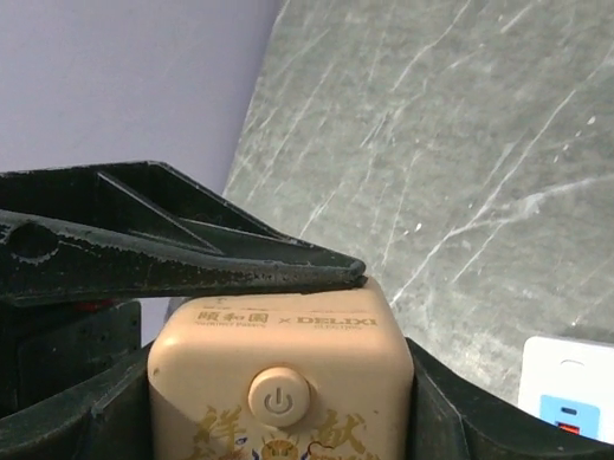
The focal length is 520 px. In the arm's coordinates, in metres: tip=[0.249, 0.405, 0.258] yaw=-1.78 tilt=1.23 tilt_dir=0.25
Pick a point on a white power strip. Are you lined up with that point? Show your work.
White power strip: at (605, 390)
Going straight down, the gripper lands at: (289, 345)
Offset right in the image ~ 0.000 m
Offset up in the image ~ -0.023 m
Image right, in the arm's axes = (cos(yaw), sin(yaw)) = (cos(-1.78), sin(-1.78)) = (-0.208, -0.978)
Image up, in the arm's axes = (-sin(yaw), cos(yaw)) = (0.978, -0.208)
Move = offset right * image right + offset up * image up = 0.000 * (-0.208, -0.978) + (-0.023) * (0.978, -0.208) = (-0.022, 0.005) m
Goal = tip + move = (0.249, 0.405) + (-0.022, 0.005) = (0.227, 0.410) m
Length of the move = sqrt((-0.022)**2 + 0.005**2) = 0.023 m
Lined up (within 0.02 m)? 0.023 >= 0.02, so no
